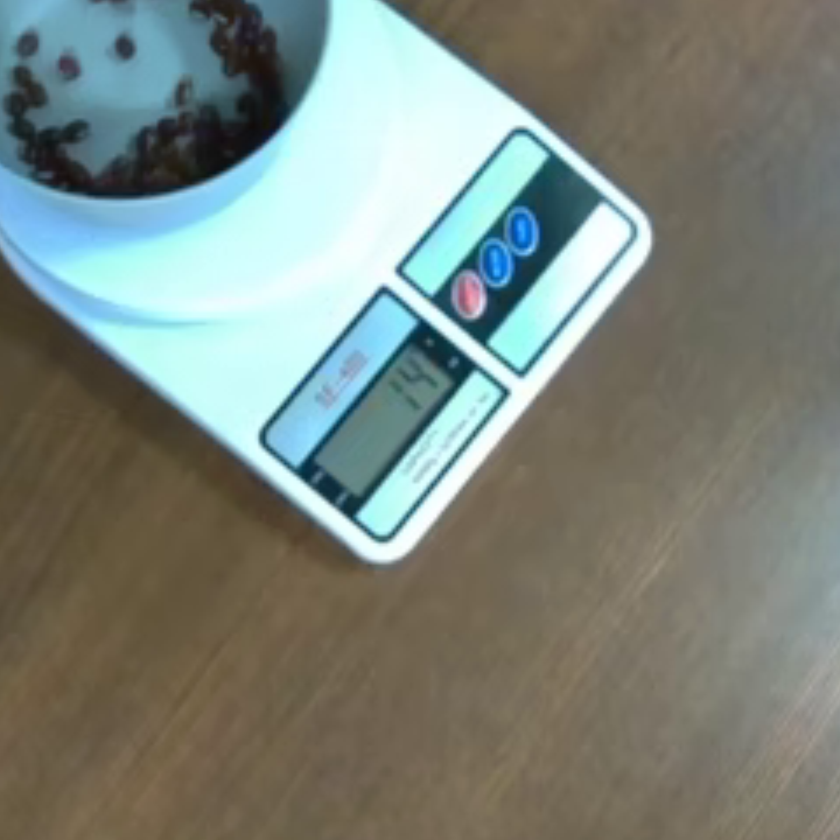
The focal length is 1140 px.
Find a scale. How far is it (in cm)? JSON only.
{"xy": [355, 316], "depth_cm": 37.7}
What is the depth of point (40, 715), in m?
0.38
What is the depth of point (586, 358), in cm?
39.8
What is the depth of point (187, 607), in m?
0.39
